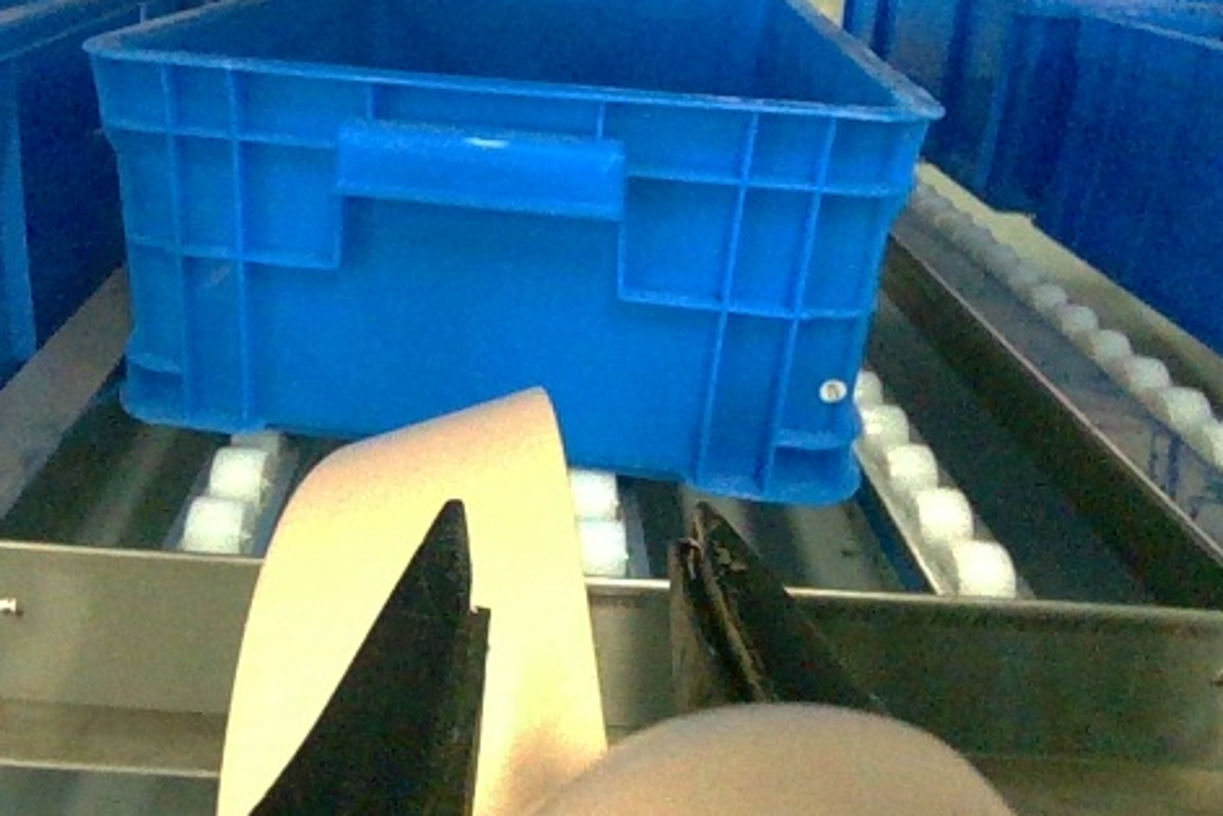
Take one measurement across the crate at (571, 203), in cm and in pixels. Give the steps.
True span ≈ 29.0 cm
Opposite edges: (113, 145), (883, 243)
Apparent span = sqrt((883 - 113)^2 + (243 - 145)^2) = 776 px
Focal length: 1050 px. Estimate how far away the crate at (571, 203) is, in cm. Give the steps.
Depth = focal length * true span / apparent span = 1050 * 29.0 / 776 = 39.2 cm
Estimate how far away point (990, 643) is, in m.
0.344
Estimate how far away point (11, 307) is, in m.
0.441
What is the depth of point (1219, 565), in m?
0.374
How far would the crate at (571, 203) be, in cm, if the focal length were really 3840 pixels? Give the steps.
Depth = focal length * true span / apparent span = 3840 * 29.0 / 776 = 143.5 cm
